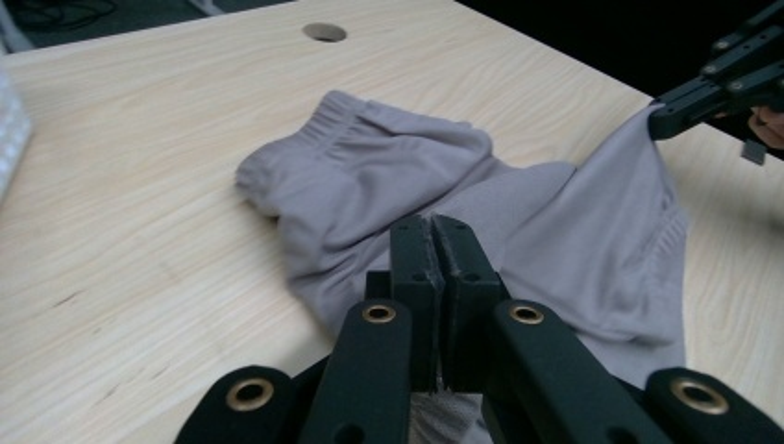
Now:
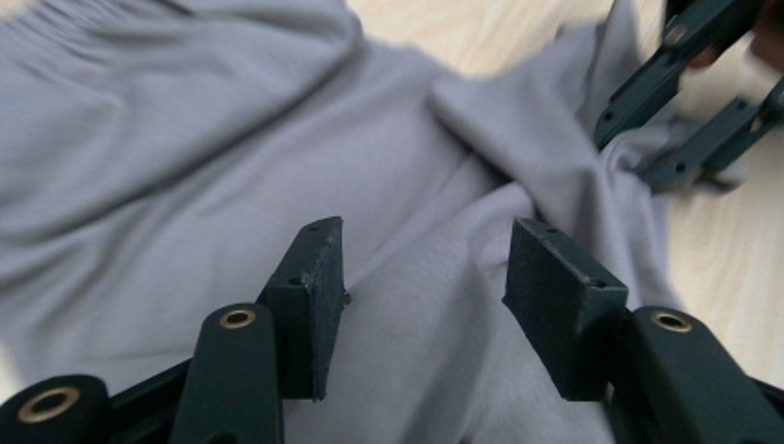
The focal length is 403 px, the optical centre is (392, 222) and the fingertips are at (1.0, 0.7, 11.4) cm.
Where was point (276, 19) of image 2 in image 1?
[442, 137]
